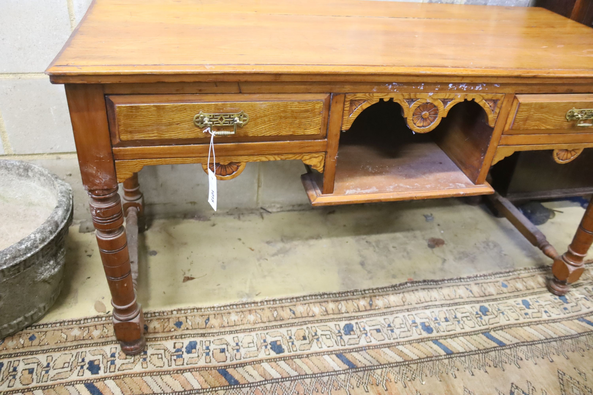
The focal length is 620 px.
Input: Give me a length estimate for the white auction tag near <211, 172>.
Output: around 0.17 metres
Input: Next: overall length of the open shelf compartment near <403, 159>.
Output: around 0.46 metres
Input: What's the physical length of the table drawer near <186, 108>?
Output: around 0.42 metres
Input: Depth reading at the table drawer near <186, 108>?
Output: around 1.18 metres
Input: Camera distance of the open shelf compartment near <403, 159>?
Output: around 1.54 metres
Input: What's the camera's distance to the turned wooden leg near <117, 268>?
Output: around 1.35 metres
